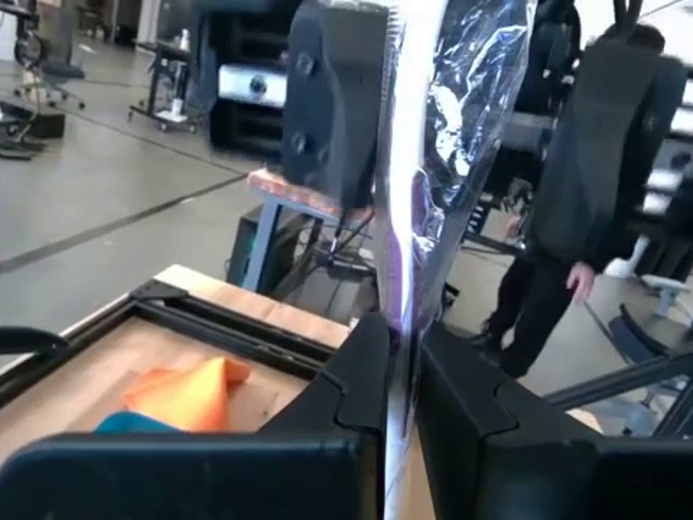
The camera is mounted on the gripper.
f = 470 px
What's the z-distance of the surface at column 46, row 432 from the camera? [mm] 438 millimeters.
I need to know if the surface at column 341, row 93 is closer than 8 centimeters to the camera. No.
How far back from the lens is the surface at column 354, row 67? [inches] 5 inches.
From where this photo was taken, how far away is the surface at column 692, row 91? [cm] 15 centimeters.
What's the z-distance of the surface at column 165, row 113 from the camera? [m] 5.66 meters.
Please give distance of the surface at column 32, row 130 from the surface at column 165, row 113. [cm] 198 centimeters.
